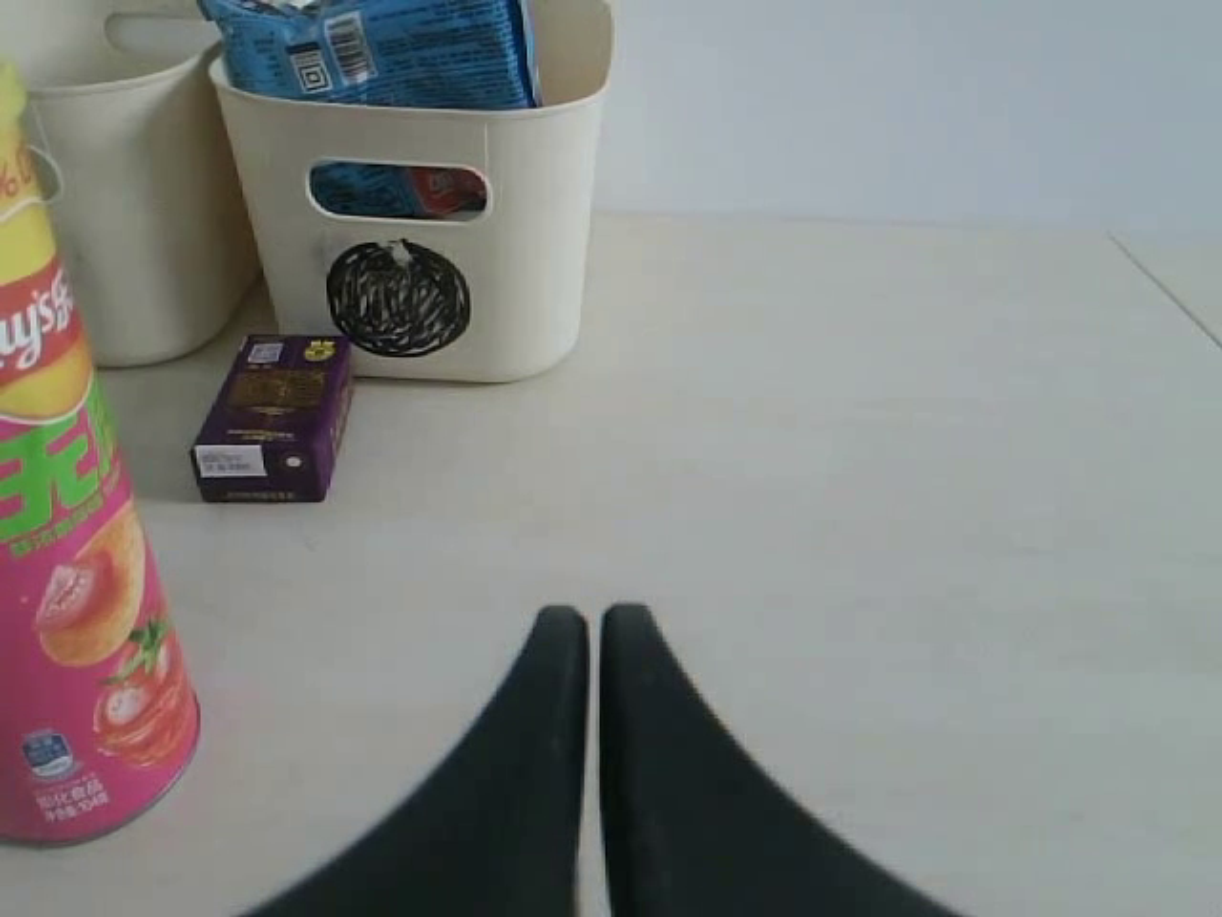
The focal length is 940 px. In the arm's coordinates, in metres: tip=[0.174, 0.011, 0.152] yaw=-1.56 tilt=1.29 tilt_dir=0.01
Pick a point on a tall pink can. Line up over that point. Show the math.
Tall pink can: pixel (67, 554)
Going straight down, the gripper lands: below the picture
Offset right in the picture ≈ -0.124 m
Offset up in the picture ≈ 0.085 m
Picture right, in the arm's axes = (cos(yaw), sin(yaw)) = (cos(-1.56), sin(-1.56)) = (0.011, -1.000)
Picture up, in the arm's axes = (-sin(yaw), cos(yaw)) = (1.000, 0.011)
Move = offset right × picture right + offset up × picture up = -0.124 × (0.011, -1.000) + 0.085 × (1.000, 0.011) = (0.084, 0.125) m
Target = tip + move = (0.174, 0.011) + (0.084, 0.125) = (0.258, 0.136) m
Distance to move = √(0.084² + 0.125²) = 0.151 m
Lined up before the move (within 0.02 m)? 0.151 ≥ 0.02, so no
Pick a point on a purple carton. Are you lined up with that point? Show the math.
Purple carton: pixel (277, 419)
Going straight down, the gripper lands: below the picture
Offset right in the picture ≈ -0.131 m
Offset up in the picture ≈ 0.242 m
Picture right, in the arm's axes = (cos(yaw), sin(yaw)) = (cos(-1.56), sin(-1.56)) = (0.011, -1.000)
Picture up, in the arm's axes = (-sin(yaw), cos(yaw)) = (1.000, 0.011)
Move = offset right × picture right + offset up × picture up = -0.131 × (0.011, -1.000) + 0.242 × (1.000, 0.011) = (0.241, 0.134) m
Target = tip + move = (0.174, 0.011) + (0.241, 0.134) = (0.415, 0.145) m
Distance to move = √(0.241² + 0.134²) = 0.276 m
Lined up (within 0.02 m)? 0.276 ≥ 0.02, so no
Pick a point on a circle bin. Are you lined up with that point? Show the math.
Circle bin: pixel (545, 230)
Going straight down, the gripper lands: below the picture
Offset right in the picture ≈ -0.023 m
Offset up in the picture ≈ 0.318 m
Picture right, in the arm's axes = (cos(yaw), sin(yaw)) = (cos(-1.56), sin(-1.56)) = (0.011, -1.000)
Picture up, in the arm's axes = (-sin(yaw), cos(yaw)) = (1.000, 0.011)
Move = offset right × picture right + offset up × picture up = -0.023 × (0.011, -1.000) + 0.318 × (1.000, 0.011) = (0.318, 0.026) m
Target = tip + move = (0.174, 0.011) + (0.318, 0.026) = (0.492, 0.037) m
Distance to move = √(0.318² + 0.026²) = 0.319 m
Lined up (within 0.02 m)? 0.319 ≥ 0.02, so no
